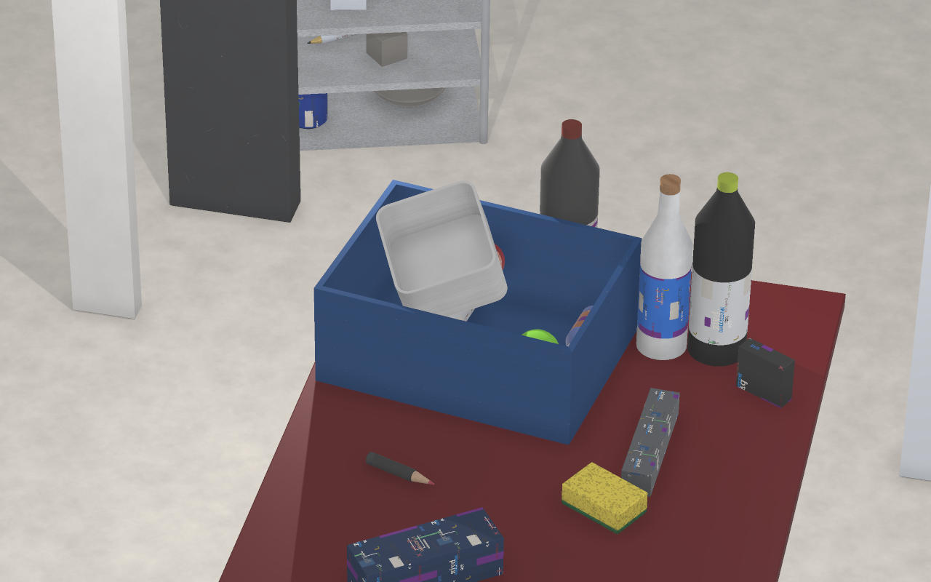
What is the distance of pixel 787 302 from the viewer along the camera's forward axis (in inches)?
211.42

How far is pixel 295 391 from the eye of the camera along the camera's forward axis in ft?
21.11

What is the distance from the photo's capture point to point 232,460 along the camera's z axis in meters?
6.27

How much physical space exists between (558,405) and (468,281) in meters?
0.22

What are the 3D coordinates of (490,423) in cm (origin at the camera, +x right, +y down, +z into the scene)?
(3.7, 19.2, 511.8)

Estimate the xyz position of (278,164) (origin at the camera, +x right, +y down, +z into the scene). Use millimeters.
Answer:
(-360, -245, 6781)

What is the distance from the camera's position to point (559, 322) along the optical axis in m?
5.32

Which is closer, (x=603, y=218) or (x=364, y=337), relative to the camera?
(x=364, y=337)

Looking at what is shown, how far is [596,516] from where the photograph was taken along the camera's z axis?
493.7 cm

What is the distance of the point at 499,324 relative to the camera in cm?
531.3

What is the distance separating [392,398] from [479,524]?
1.269 ft

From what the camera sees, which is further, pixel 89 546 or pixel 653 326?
pixel 89 546

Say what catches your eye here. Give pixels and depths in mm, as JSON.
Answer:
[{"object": "box", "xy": [651, 439], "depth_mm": 5033}, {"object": "bottle", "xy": [665, 278], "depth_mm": 5161}]

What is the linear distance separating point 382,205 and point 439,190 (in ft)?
0.45

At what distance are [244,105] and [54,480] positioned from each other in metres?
0.90

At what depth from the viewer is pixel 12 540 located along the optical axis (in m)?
6.09

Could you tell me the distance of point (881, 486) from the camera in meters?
6.23

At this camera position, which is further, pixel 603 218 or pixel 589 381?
pixel 603 218
